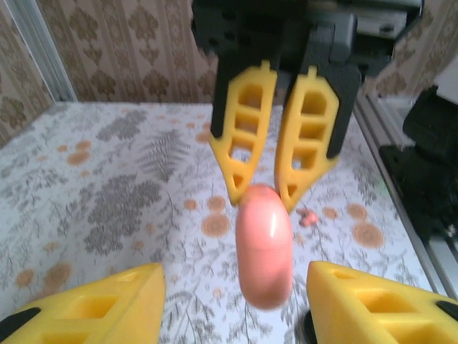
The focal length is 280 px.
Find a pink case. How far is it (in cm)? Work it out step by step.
Location: (265, 251)
Edge pixels: (236, 247), (292, 247)
Apparent size = 292 - 236 = 56 px
Real size ≈ 2.0 cm
Depth = focal length × real size / apparent size = 280 × 2.0 / 56 = 10.0 cm
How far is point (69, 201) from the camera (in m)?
0.428
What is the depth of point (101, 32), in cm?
63.2
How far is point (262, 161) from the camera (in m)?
0.485
